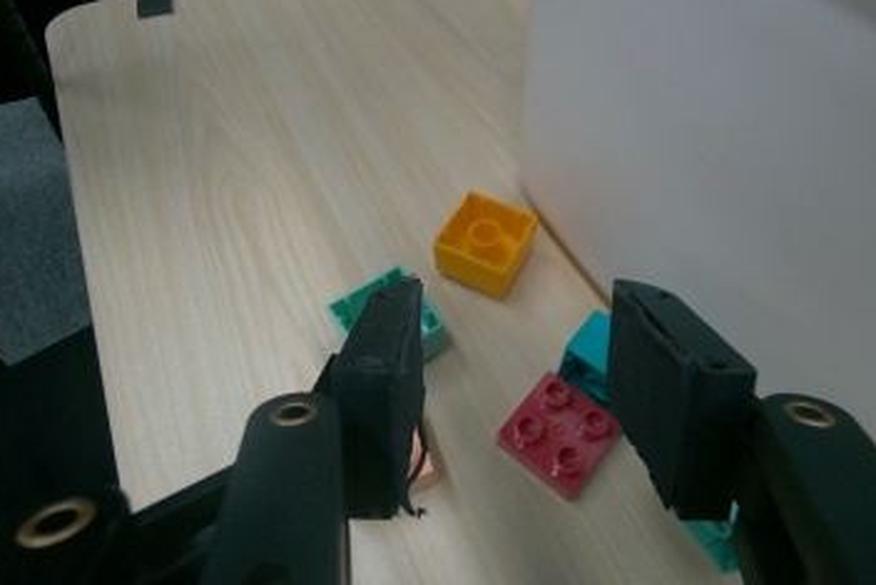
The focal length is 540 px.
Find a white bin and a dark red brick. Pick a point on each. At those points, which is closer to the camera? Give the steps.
White bin: at (787, 212), depth ≈ 11.7 cm
Dark red brick: at (558, 434), depth ≈ 18.3 cm
Depths: 11.7 < 18.3
Answer: white bin
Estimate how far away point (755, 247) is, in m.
0.130
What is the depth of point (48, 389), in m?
0.278
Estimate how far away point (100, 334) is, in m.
0.215
